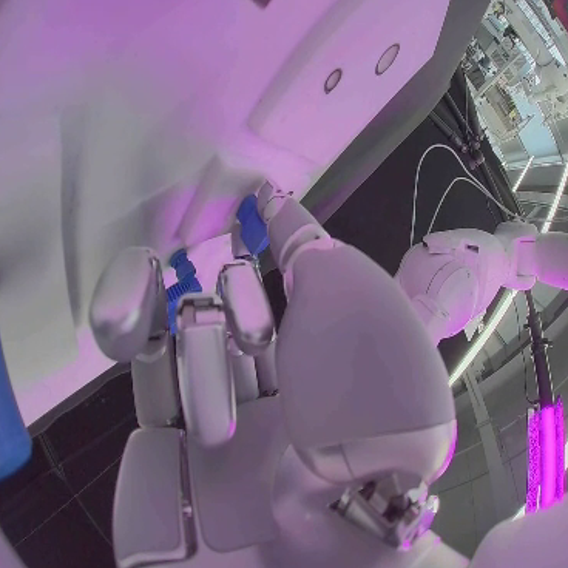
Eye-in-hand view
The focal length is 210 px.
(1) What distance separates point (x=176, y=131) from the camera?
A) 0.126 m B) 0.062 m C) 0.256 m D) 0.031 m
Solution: B
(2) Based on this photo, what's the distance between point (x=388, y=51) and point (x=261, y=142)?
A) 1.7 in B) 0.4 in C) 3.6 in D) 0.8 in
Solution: C
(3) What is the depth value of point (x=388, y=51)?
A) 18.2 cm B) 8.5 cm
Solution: B
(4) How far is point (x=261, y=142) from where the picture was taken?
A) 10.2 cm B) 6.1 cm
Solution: A
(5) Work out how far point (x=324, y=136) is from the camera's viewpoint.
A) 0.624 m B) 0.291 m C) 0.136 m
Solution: C
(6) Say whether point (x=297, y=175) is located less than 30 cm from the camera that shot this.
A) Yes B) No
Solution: A
